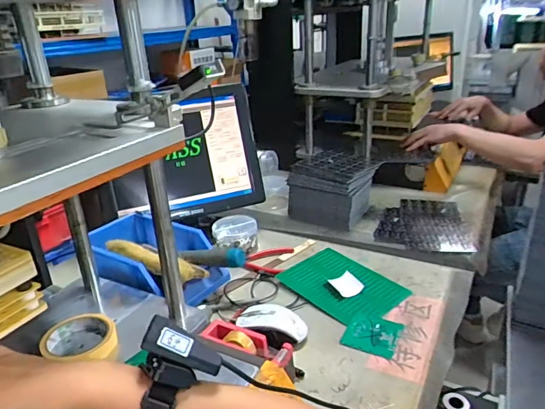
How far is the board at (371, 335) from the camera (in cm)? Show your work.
Endpoints: (346, 327), (396, 343)
Real span ≈ 8.5 cm
Span in the image = √((396 − 346)² + (343 − 327)²) = 52 px
Focal length ≈ 440 px
Distance = focal length × real span / span in the image = 440 × 8.5 / 52 = 71.9 cm
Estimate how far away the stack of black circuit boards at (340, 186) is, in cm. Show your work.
Endpoints: (287, 178), (369, 198)
Real span ≈ 21.4 cm
Span in the image = √((369 − 287)² + (198 − 178)²) = 84 px
Distance = focal length × real span / span in the image = 440 × 21.4 / 84 = 112.1 cm
